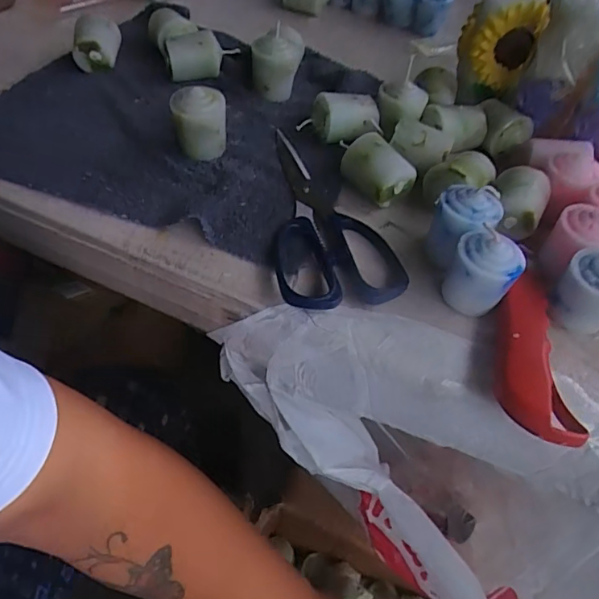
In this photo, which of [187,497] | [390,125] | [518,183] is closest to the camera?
[187,497]

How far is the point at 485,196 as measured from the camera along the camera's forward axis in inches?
11.87

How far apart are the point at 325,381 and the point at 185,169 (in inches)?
7.15

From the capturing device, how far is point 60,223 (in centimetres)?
33.3

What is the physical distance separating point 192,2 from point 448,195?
454mm

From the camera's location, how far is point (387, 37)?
0.572 m

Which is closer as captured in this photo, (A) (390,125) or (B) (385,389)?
(B) (385,389)

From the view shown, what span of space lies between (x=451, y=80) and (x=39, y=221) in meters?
0.339

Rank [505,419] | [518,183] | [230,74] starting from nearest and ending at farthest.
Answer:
[505,419] < [518,183] < [230,74]

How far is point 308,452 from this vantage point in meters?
0.368

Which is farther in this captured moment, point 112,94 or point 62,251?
point 112,94

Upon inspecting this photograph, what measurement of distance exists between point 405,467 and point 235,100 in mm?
349

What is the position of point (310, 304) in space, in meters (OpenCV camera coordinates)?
(0.006, 0.003, 0.288)

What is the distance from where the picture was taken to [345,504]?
1.571ft

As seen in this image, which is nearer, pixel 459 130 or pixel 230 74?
pixel 459 130

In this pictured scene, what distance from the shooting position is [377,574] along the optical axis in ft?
1.840

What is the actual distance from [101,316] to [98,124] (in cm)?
45.2

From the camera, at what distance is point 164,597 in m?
0.307

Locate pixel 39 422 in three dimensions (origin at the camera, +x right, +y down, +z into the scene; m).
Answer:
(-0.120, 0.057, 0.233)

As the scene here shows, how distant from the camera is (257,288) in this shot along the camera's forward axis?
1.008 ft

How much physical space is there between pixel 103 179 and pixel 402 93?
0.760 ft

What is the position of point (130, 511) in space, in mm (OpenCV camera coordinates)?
(-93, 117, 279)

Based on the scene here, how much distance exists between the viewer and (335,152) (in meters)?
0.391
